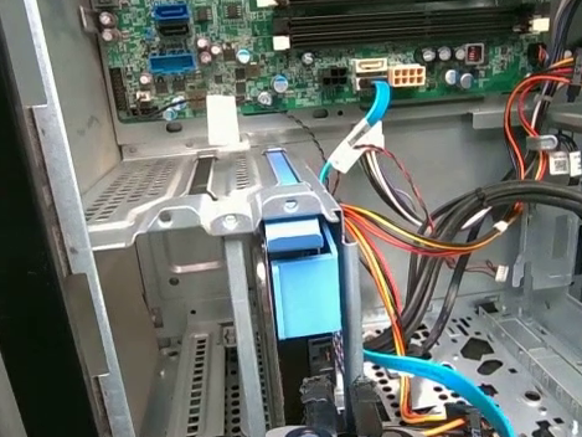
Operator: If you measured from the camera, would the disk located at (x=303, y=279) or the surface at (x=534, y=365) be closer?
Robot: The disk located at (x=303, y=279).
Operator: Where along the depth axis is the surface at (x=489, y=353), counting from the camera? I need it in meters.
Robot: 0.300 metres.
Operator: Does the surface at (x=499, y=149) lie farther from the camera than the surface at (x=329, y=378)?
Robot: Yes.
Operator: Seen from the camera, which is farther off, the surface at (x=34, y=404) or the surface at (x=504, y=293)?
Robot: The surface at (x=504, y=293).
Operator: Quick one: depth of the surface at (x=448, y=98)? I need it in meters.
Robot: 0.295 metres.
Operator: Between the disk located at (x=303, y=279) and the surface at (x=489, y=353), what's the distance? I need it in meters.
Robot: 0.198 metres.
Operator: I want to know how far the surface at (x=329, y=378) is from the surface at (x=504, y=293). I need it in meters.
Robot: 0.228 metres.
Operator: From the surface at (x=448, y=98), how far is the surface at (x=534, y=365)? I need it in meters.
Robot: 0.164 metres.
